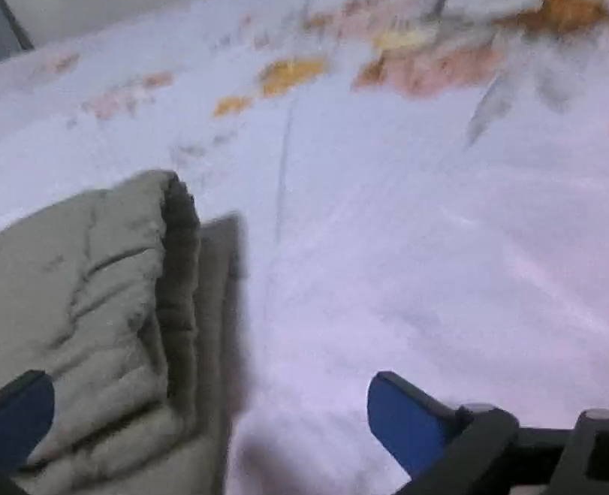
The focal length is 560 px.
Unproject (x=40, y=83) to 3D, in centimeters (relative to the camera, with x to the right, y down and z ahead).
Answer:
(-47.0, -30.1, 90.0)

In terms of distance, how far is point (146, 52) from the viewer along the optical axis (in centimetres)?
78.5

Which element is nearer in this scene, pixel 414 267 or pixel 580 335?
pixel 580 335

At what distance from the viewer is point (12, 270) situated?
0.30 m

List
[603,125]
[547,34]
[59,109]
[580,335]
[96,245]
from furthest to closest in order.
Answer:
1. [59,109]
2. [547,34]
3. [603,125]
4. [96,245]
5. [580,335]

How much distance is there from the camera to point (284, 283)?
0.30 metres

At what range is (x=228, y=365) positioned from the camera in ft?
0.86

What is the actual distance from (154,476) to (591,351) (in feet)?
0.63

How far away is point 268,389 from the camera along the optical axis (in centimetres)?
24.7

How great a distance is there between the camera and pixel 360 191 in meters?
0.35

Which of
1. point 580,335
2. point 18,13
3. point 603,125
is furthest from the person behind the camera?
point 18,13

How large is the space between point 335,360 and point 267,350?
0.118 feet

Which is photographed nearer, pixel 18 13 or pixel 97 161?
pixel 97 161

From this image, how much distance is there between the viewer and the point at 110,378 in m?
0.21

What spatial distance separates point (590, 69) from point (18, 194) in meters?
0.54

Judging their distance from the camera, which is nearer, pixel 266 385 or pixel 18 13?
pixel 266 385

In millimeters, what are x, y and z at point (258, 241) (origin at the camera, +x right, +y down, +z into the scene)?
(-28, -4, 338)

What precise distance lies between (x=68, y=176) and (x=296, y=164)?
0.25 m

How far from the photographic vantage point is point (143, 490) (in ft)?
0.69

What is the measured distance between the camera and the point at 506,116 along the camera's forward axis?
367 millimetres

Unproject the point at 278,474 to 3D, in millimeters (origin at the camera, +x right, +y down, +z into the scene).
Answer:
(-8, 90, 209)

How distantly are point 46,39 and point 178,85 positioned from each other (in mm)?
1338

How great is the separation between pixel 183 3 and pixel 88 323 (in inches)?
37.16
